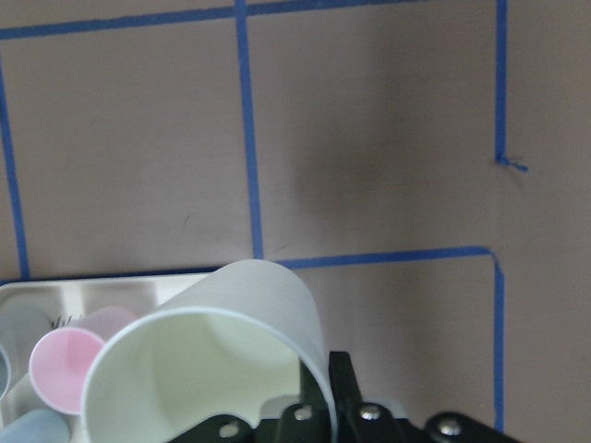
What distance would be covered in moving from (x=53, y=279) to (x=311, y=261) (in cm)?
25.3

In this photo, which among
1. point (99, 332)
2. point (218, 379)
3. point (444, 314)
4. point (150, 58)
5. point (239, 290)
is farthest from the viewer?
point (444, 314)

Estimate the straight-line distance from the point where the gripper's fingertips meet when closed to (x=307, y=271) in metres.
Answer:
0.261

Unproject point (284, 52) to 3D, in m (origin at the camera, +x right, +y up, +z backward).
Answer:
(-0.014, 0.160, -0.404)

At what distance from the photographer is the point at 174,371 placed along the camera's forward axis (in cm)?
18.6

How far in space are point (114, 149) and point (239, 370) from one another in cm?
28.9

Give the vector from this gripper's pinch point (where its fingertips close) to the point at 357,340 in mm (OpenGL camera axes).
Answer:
(47, -61, -268)

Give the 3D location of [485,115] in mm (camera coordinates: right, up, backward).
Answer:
(180, 102, -413)

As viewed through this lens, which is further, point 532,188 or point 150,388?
point 532,188

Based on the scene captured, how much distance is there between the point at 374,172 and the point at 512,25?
192mm

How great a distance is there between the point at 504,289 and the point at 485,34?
24.9 cm

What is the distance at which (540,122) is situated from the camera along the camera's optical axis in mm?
415

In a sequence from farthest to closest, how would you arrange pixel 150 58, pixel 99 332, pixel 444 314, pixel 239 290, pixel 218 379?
pixel 444 314, pixel 150 58, pixel 99 332, pixel 218 379, pixel 239 290

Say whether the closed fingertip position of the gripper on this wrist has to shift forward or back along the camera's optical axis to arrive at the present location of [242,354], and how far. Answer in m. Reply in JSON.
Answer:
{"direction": "forward", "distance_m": 0.044}

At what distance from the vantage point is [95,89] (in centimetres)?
40.2

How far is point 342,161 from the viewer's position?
41.3cm

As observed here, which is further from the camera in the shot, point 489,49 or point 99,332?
point 489,49

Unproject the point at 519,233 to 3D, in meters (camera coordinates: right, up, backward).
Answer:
(0.219, -0.012, -0.424)

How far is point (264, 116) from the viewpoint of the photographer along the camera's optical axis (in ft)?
1.339

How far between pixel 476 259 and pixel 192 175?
292 mm

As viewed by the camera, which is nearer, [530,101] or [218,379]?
[218,379]

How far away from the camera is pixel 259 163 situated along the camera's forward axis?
0.412 m

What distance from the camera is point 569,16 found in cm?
40.8

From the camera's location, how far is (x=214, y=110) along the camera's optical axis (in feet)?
1.333

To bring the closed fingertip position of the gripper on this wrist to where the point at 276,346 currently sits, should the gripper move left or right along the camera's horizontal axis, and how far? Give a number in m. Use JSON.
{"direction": "left", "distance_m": 0.023}

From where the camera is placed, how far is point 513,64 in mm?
410
